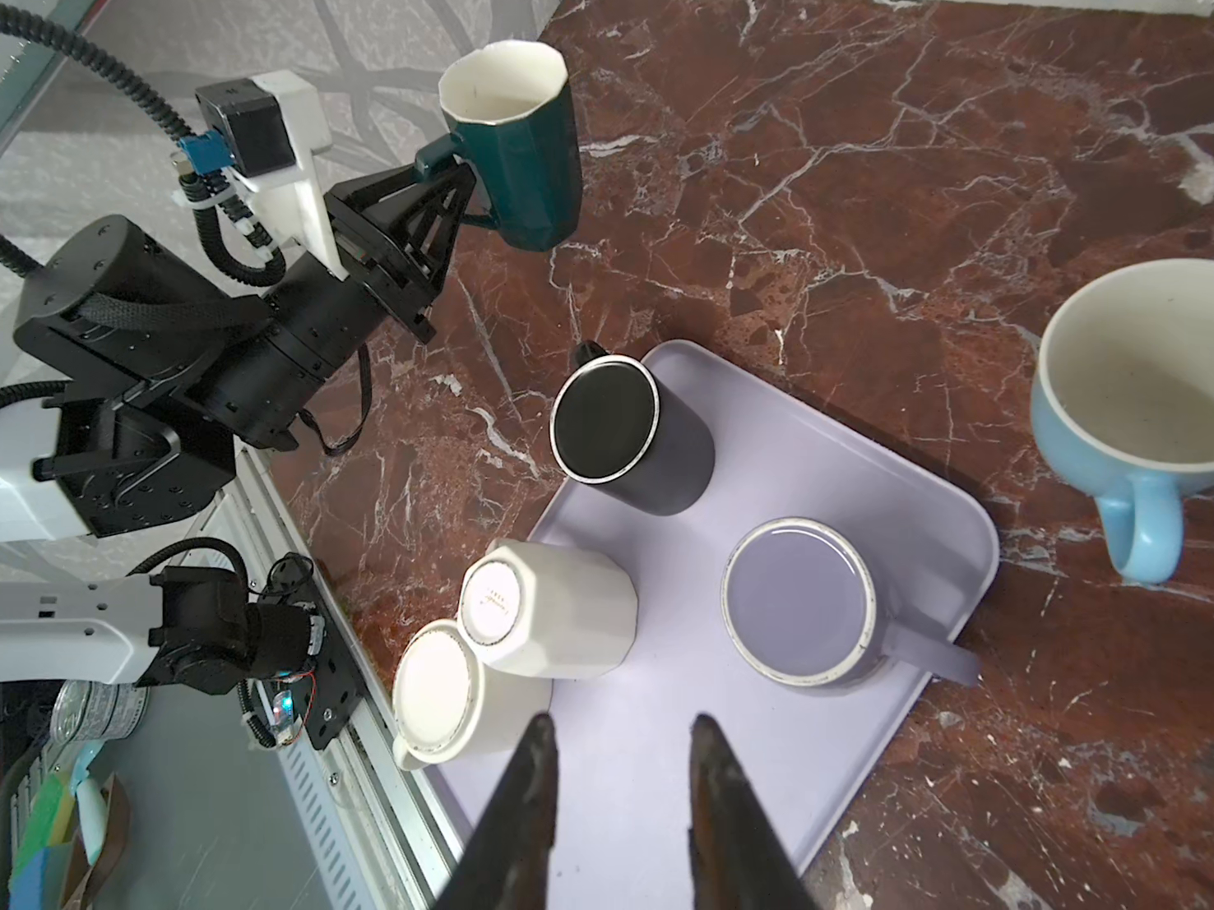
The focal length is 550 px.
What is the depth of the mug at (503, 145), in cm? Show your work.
Real size ≈ 9.7 cm
Opposite edges: (424, 145), (577, 145)
Size in the image = 577 - 424 = 153 px
Depth = focal length * real size / size in the image = 550 * 9.7 / 153 = 34.9 cm
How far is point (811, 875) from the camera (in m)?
0.306
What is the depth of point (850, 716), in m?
0.316
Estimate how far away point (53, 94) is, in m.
0.502
